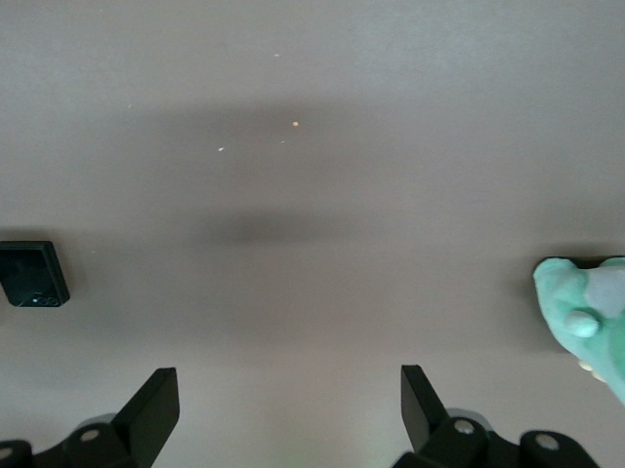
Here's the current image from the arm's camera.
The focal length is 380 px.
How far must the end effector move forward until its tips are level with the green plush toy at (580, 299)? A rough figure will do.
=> 17 centimeters or so.
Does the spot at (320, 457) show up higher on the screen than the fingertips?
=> No.
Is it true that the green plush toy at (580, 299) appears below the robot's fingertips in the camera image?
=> No.
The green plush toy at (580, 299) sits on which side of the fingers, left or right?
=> That's right.
